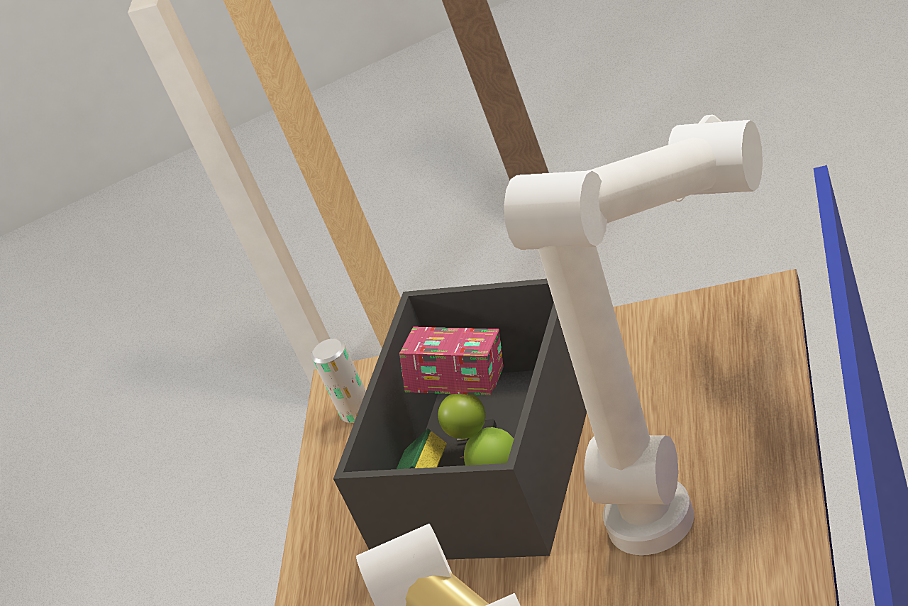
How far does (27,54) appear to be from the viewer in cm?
523.7

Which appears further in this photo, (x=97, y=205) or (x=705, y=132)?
(x=97, y=205)

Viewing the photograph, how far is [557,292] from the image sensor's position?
2.411 metres

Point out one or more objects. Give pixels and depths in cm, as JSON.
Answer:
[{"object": "box", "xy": [451, 360], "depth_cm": 273.4}]

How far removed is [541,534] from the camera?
264.1 centimetres

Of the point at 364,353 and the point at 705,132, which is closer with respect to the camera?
the point at 705,132

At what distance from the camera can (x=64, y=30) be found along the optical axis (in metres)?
5.233

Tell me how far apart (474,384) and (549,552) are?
258 millimetres

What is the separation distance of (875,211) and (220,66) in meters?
1.947

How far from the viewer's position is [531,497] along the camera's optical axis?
103.04 inches

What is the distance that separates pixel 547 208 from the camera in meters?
2.336

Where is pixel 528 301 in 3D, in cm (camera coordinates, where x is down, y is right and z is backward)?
(-0.3, 10.9, -286.6)

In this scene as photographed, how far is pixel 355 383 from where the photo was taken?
9.731 ft

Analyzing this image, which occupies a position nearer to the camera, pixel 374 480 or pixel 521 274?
pixel 374 480

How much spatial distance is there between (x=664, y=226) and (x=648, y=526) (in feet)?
6.721

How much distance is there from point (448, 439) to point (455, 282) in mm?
1785

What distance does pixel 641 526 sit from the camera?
2.602m

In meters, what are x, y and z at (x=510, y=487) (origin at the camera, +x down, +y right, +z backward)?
(0.243, 0.074, -2.588)
